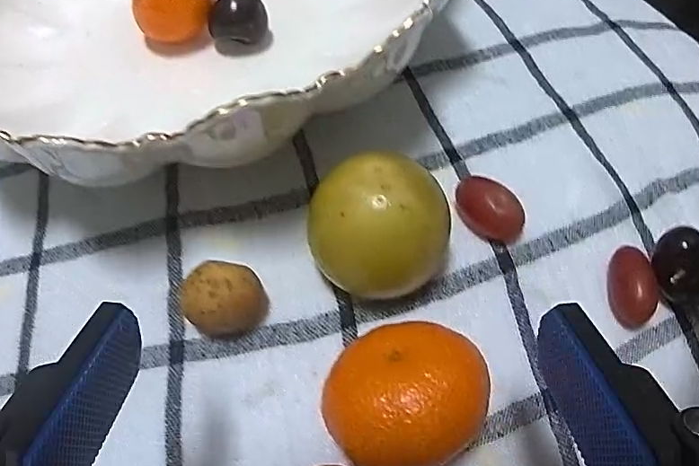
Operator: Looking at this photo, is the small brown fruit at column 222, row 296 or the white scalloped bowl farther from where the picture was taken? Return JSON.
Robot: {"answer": "white scalloped bowl"}
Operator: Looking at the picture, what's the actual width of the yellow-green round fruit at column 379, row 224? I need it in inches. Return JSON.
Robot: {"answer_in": 1.8}
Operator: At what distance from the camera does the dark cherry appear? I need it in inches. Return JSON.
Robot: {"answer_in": 9.9}
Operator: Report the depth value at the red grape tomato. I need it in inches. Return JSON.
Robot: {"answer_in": 7.6}
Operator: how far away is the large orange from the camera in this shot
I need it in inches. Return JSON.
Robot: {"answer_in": 5.1}
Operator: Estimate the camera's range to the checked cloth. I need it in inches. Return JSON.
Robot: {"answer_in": 9.4}
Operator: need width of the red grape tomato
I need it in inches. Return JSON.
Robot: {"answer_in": 1.2}
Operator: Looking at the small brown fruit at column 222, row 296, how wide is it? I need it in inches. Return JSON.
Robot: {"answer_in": 1.1}
